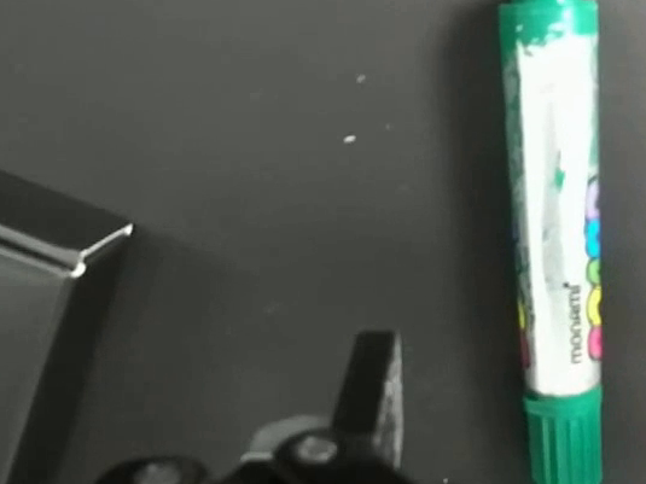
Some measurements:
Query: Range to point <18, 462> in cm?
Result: 18.8
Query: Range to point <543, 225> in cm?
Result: 17.7
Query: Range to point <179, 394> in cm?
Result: 21.4
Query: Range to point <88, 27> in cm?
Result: 19.5
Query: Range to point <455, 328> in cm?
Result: 20.3
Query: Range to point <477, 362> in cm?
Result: 20.4
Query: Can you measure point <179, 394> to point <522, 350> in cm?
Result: 8.0
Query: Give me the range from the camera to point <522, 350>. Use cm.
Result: 19.2
